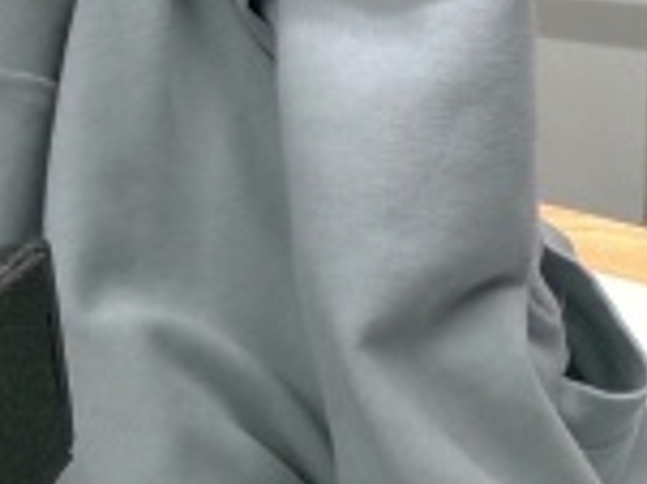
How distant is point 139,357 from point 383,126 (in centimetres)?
7.6

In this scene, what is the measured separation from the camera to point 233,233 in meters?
0.217

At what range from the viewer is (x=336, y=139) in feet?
0.600

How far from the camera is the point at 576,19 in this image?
1.486m

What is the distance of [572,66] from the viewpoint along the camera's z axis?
60.35 inches

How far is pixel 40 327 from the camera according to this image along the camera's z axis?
0.299 ft

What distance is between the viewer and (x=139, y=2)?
206 millimetres

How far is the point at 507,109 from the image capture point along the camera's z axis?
0.185 metres

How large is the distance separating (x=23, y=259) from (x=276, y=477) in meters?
0.136

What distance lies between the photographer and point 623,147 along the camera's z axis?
5.079 feet

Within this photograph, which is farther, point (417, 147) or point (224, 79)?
point (224, 79)

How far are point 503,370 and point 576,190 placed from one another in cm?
152.5

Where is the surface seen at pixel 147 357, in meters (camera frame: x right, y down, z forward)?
(-0.038, 0.025, 0.210)

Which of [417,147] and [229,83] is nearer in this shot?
[417,147]

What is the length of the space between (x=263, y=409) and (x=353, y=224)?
0.185 feet

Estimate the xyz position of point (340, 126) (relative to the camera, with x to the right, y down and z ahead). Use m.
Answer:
(0.004, -0.023, 0.183)

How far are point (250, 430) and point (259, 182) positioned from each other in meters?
0.057

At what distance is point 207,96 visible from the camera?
21.5cm

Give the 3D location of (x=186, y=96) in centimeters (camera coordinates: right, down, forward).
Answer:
(-3.0, -3.3, 21.4)

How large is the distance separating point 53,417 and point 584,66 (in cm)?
153.2

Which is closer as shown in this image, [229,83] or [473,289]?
[473,289]
